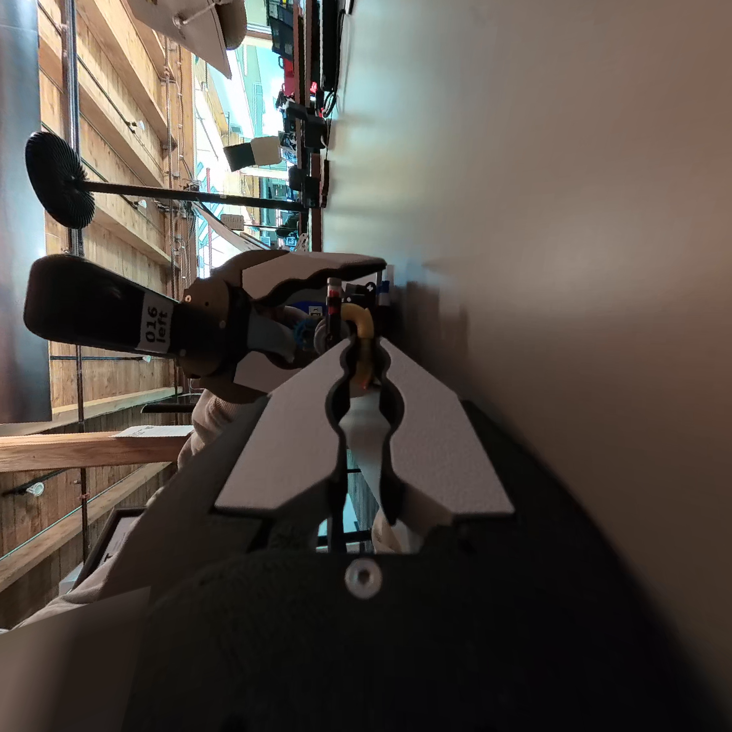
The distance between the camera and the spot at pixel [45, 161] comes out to 1.38 m.
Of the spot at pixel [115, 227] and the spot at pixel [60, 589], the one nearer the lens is the spot at pixel [60, 589].
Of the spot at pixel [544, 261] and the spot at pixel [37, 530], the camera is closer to the spot at pixel [544, 261].
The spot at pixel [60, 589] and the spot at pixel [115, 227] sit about 4.48 m from each other.
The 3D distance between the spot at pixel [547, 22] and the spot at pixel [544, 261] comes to 0.06 m.
